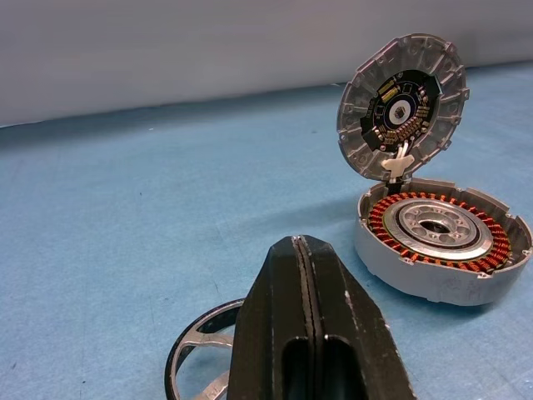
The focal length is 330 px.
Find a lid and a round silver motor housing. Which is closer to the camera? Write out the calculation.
Lid: pixel (402, 102), depth ≈ 18.4 cm
Round silver motor housing: pixel (434, 282), depth ≈ 14.9 cm
Depths: 14.9 < 18.4
Closer to the camera: round silver motor housing
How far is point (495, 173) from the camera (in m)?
0.283
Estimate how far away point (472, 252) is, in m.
0.157
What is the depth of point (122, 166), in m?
0.290
